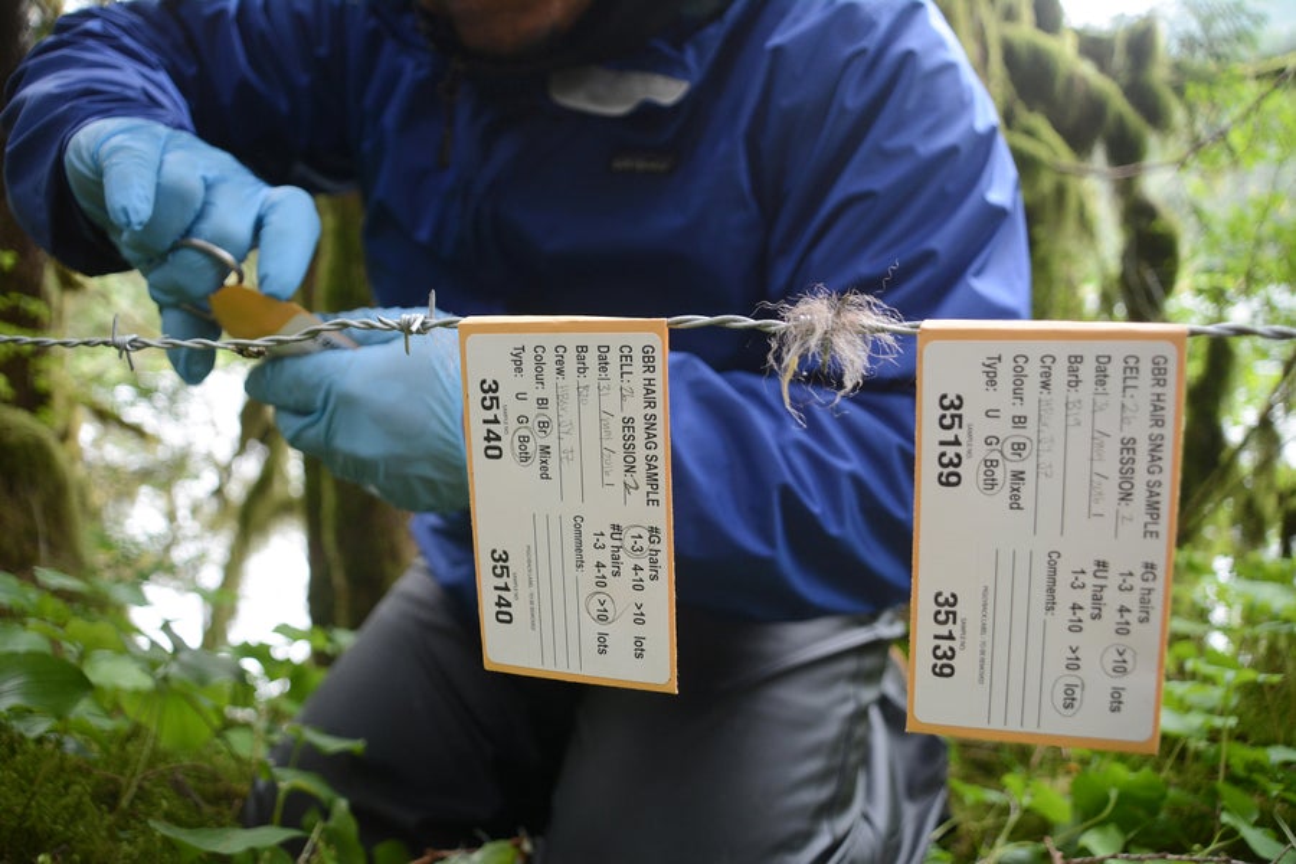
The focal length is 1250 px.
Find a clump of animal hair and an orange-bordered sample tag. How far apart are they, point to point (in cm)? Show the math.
Clump of animal hair: at (833, 339), depth ≈ 41.7 cm
Orange-bordered sample tag: at (1043, 529), depth ≈ 39.5 cm
Offset in the image plane ≈ 8.8 cm
Depth offset = 41.7 - 39.5 = 2.2 cm
Straight-line distance = sqrt(offset in the image plane^2 + depth offset^2) = sqrt(8.8^2 + 2.2^2) = 9.1 cm
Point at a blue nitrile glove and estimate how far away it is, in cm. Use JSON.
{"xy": [179, 206], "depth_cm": 56.0}
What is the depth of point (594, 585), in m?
0.43
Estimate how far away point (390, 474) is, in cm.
52.3
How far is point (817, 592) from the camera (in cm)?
52.9
